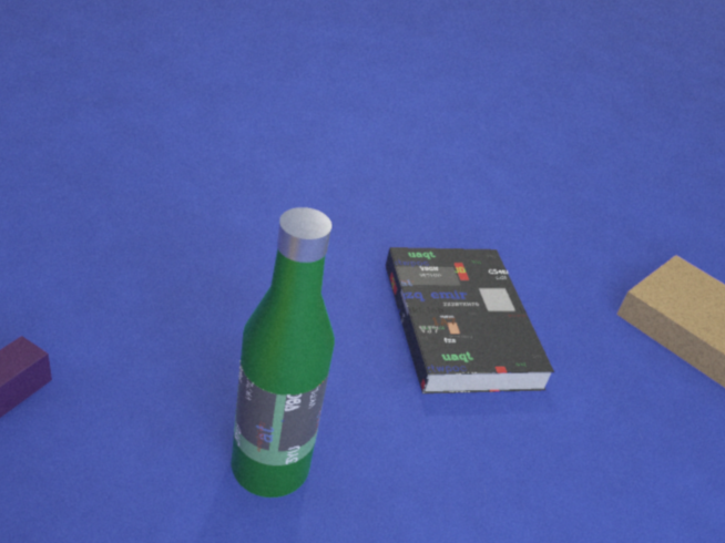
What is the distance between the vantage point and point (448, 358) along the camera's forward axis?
665 mm

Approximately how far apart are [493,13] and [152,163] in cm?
81.1

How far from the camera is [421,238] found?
2.736ft

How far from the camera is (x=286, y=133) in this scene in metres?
0.957

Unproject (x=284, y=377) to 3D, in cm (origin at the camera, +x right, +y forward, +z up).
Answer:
(-4.9, 47.8, -6.6)

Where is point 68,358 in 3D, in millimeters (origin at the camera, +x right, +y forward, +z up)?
(-243, 629, -72)

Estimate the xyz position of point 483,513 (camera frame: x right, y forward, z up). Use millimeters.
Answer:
(92, 581, -183)

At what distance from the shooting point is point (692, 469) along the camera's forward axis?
64.8cm

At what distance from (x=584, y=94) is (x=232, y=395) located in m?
0.821

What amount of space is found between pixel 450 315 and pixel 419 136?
0.370 m

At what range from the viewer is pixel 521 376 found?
673 millimetres

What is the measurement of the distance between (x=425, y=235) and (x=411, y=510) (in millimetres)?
346

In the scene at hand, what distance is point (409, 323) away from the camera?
70.1cm

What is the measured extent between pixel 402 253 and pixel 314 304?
1.030ft

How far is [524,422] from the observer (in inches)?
25.86

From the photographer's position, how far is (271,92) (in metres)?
1.033

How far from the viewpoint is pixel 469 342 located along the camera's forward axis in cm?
68.4
